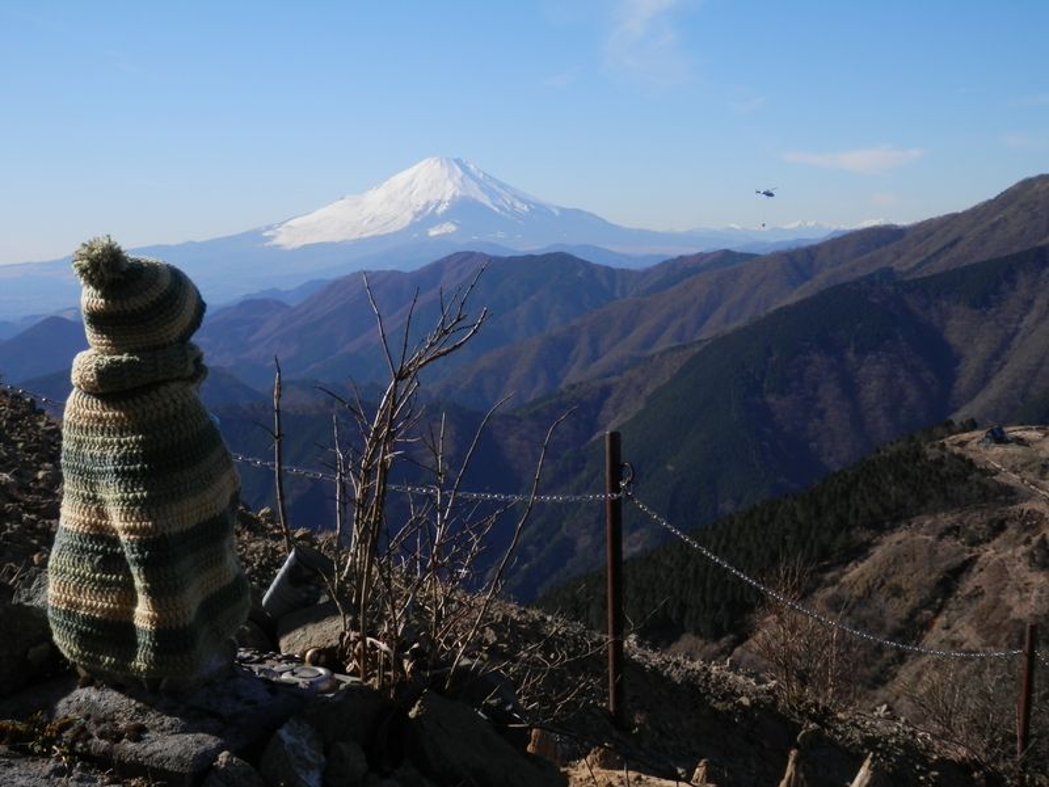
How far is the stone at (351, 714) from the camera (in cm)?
145.0
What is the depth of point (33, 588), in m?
1.728
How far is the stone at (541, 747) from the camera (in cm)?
410.0
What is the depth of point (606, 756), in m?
4.168
